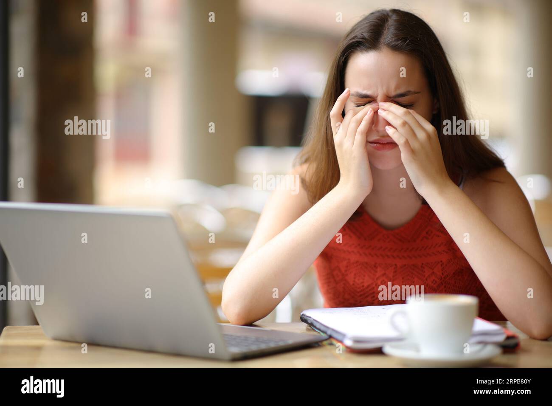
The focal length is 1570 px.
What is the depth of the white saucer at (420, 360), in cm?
186.5
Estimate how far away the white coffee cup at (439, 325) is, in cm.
187.3
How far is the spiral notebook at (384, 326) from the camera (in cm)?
198.3
